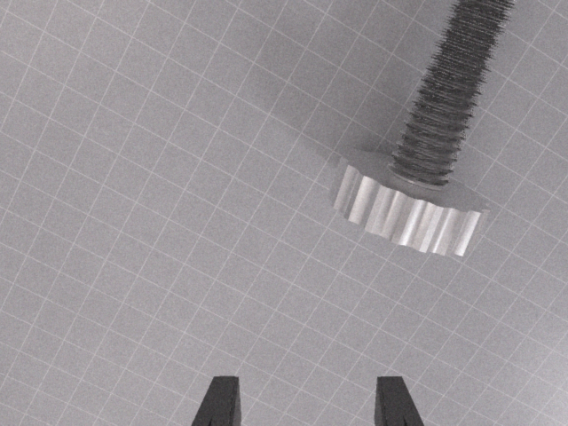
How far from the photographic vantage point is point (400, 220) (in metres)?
0.19

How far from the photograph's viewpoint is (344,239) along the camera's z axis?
23.9cm

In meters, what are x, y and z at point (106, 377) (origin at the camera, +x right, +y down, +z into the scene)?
(-0.067, 0.062, 0.260)

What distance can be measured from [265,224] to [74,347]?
8.7cm

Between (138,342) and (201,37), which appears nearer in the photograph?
(201,37)

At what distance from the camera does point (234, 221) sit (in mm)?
237

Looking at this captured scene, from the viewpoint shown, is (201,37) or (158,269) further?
(158,269)

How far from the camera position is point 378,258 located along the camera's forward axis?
0.790ft

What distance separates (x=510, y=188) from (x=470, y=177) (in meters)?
0.01

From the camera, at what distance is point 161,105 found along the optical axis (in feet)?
0.74

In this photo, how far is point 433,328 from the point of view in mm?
250

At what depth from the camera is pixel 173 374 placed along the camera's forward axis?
10.18 inches

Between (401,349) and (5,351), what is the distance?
14.8 centimetres

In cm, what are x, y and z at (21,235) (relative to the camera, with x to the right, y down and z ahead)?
(-9.2, 0.8, 24.1)

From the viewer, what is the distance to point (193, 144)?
0.23 meters

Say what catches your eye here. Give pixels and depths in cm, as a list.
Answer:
- bolt (429, 147): 19.5 cm
